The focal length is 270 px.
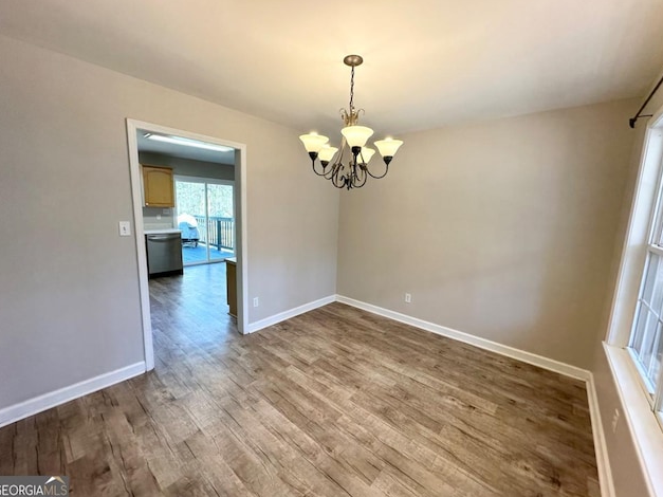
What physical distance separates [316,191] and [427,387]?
273 cm

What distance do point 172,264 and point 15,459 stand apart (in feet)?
14.9

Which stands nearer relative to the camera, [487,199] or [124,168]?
[124,168]

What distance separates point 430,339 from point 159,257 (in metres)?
5.40

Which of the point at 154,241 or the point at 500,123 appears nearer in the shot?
the point at 500,123

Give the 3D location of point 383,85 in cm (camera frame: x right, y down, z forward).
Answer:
(41, -130, 213)

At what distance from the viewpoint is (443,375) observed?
2.54m

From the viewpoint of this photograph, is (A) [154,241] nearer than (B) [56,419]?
No

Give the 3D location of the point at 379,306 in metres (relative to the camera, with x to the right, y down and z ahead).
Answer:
(0.70, 0.85, 3.95)

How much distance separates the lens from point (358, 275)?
413 cm

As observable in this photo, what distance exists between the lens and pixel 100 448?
1685 millimetres

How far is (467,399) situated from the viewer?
2229mm

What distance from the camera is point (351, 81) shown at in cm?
204

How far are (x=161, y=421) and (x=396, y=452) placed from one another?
1.63 m

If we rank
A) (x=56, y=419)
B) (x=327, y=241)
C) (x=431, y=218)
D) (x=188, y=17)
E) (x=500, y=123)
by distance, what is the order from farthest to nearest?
(x=327, y=241), (x=431, y=218), (x=500, y=123), (x=56, y=419), (x=188, y=17)

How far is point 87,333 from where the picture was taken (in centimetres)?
212

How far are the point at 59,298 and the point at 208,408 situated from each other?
136 cm

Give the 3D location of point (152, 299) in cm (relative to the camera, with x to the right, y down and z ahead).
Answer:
(-283, 81, 427)

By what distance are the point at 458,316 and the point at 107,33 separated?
387cm

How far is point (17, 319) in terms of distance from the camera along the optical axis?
6.01 ft

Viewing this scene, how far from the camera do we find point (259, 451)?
1.71 metres

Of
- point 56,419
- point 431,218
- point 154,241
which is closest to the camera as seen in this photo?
point 56,419

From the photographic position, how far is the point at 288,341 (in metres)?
3.11
